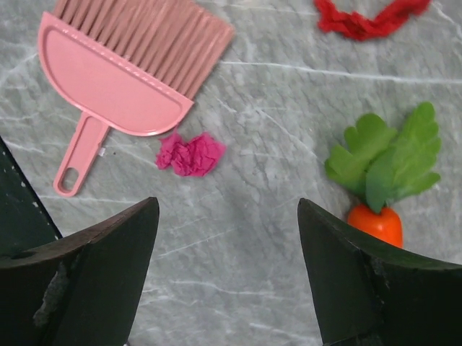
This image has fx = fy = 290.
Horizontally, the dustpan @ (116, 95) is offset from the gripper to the left.
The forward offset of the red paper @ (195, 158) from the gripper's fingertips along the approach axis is 0.077 meters.
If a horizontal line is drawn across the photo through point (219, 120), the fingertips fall below it.
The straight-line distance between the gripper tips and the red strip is 0.167 meters.
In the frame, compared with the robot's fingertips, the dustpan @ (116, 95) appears higher.
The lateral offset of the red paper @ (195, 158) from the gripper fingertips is 0.029 meters left.
